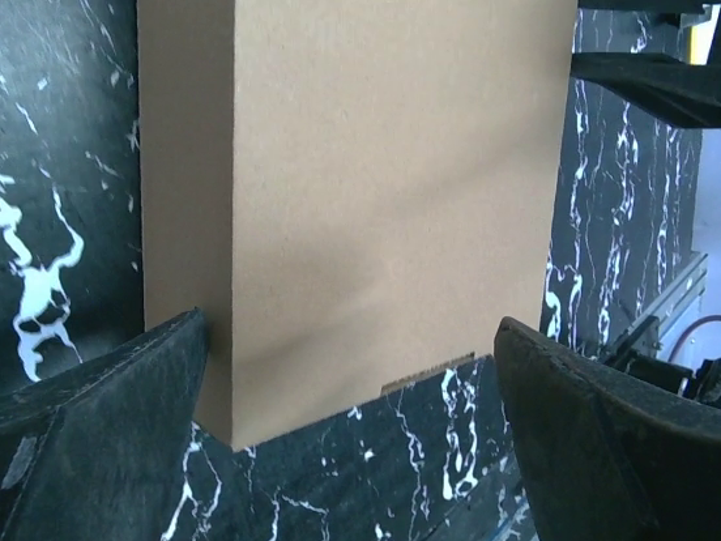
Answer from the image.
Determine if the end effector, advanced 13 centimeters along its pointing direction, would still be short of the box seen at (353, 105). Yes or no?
no
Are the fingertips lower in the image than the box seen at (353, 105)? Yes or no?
yes
